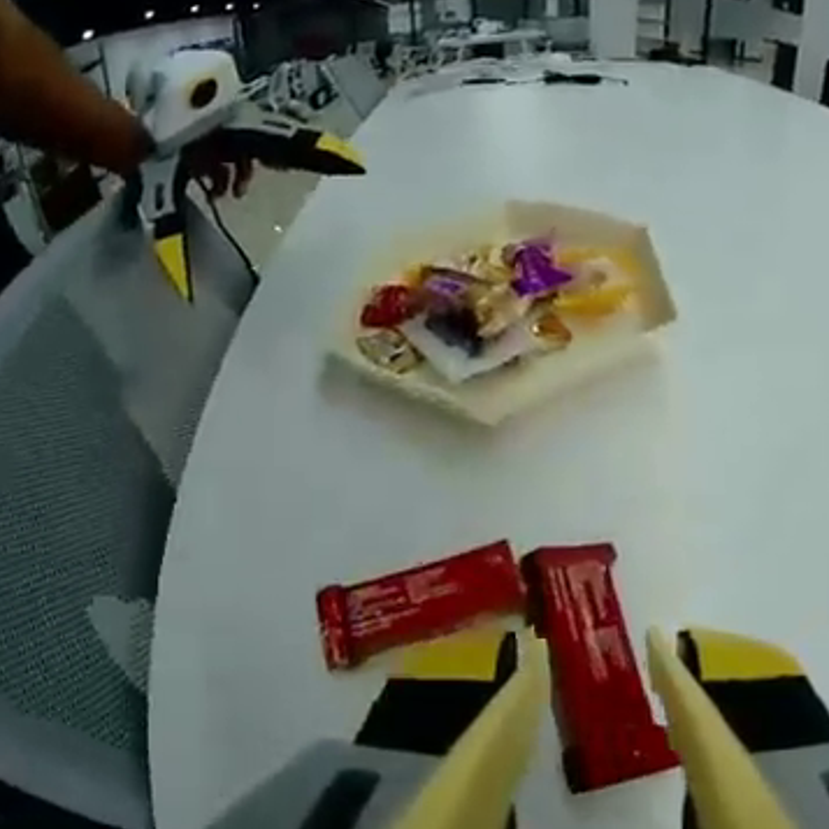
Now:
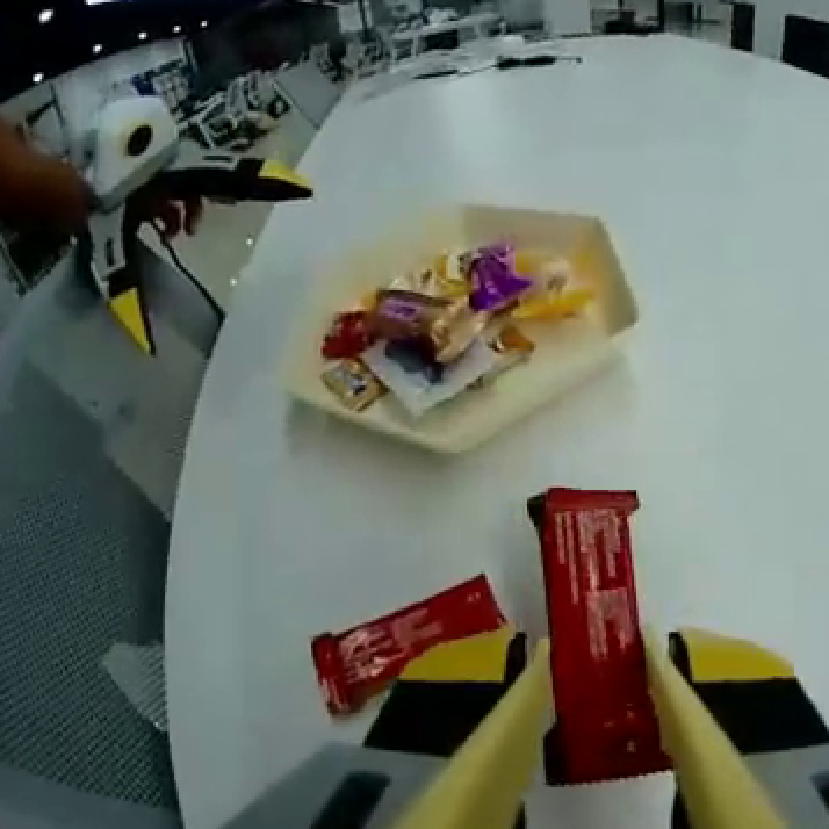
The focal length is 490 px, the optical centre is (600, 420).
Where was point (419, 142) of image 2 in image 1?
[465, 142]
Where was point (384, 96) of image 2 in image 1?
[432, 95]
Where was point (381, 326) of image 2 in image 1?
[424, 299]
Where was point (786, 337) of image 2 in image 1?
[811, 354]
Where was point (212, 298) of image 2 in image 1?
[249, 262]
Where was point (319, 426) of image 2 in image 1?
[350, 387]
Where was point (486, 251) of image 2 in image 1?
[531, 244]
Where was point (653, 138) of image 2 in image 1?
[693, 161]
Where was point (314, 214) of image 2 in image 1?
[357, 198]
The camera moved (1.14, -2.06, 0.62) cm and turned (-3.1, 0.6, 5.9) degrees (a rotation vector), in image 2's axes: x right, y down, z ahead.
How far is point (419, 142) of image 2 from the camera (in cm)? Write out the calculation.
Match in image 1: (465, 142)
Lens distortion: too large to triangulate
Depth ≈ 56.4 cm
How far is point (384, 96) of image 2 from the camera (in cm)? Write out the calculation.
Match in image 1: (432, 95)
Lens distortion: too large to triangulate
Depth ≈ 87.3 cm
